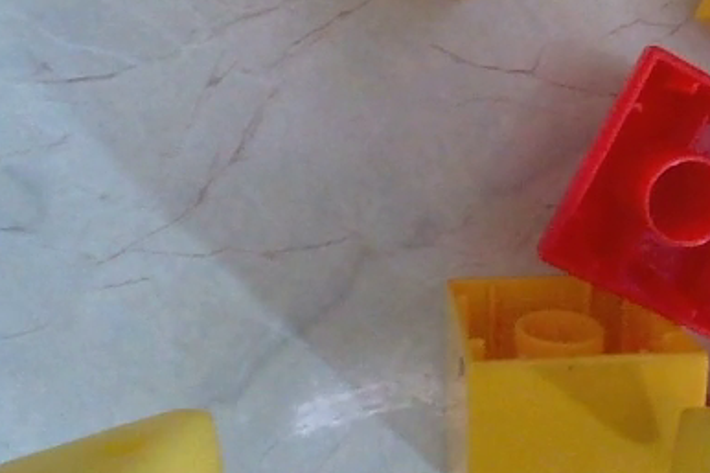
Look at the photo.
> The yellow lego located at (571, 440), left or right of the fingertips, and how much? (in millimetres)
right: 17
